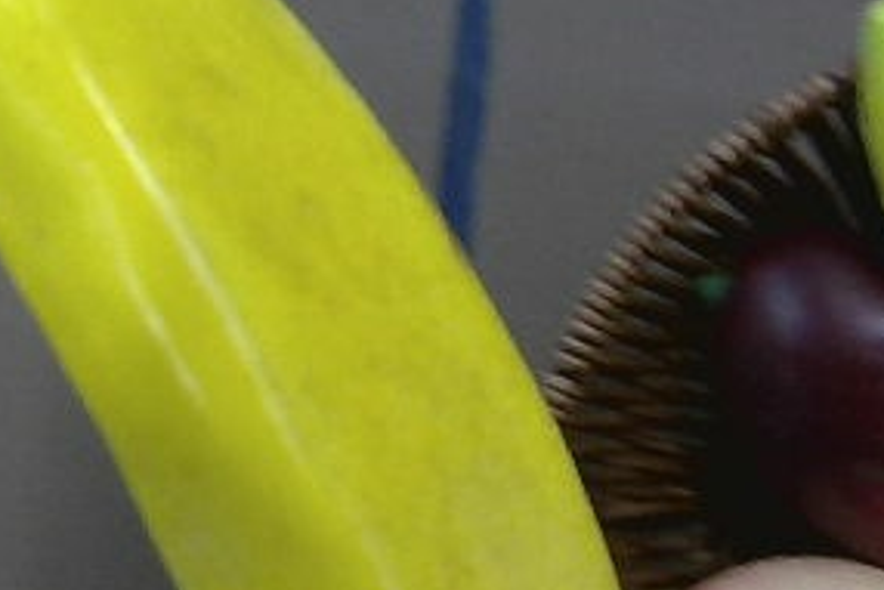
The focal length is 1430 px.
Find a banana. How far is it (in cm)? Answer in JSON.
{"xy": [273, 332], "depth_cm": 12.2}
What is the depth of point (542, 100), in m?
0.34
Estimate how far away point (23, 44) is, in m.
0.13
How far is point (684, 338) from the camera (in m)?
0.31
